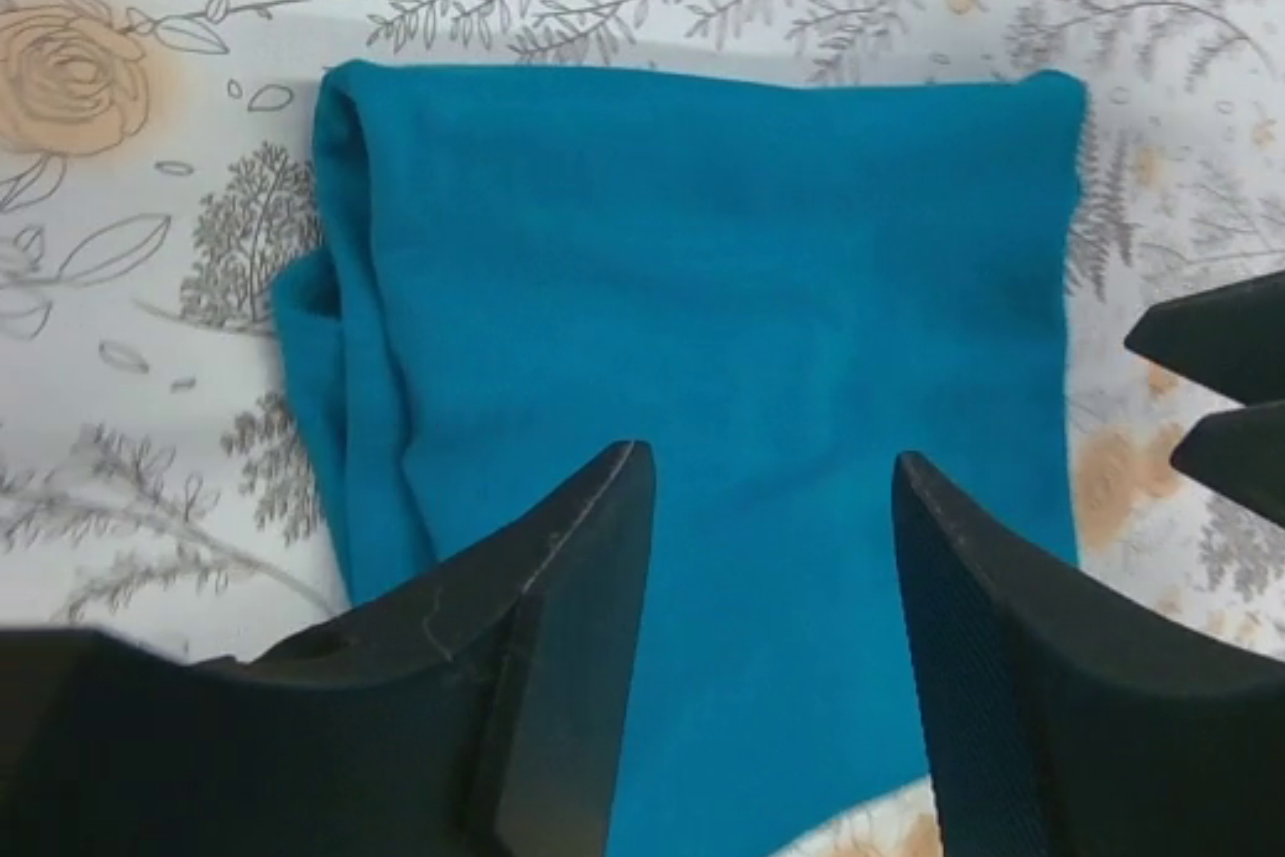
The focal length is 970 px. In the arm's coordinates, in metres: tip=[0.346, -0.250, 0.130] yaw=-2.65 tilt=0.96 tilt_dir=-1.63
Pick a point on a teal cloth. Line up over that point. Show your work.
Teal cloth: pixel (788, 288)
Spot straight below the gripper: (552, 404)
Offset right in the picture ~ 0.062 m
Offset up in the picture ~ 0.024 m
Picture right, in the arm's axes = (cos(yaw), sin(yaw)) = (cos(-2.65), sin(-2.65)) = (-0.882, -0.472)
Picture up, in the arm's axes = (-sin(yaw), cos(yaw)) = (0.472, -0.882)
Move = offset right * picture right + offset up * picture up = 0.062 * (-0.882, -0.472) + 0.024 * (0.472, -0.882) = (-0.043, -0.050) m
Goal = tip + move = (0.346, -0.250) + (-0.043, -0.050) = (0.303, -0.300) m
Distance to move = sqrt((-0.043)**2 + (-0.050)**2) = 0.066 m
Lined up before moving (within 0.02 m)? 0.066 >= 0.02, so no
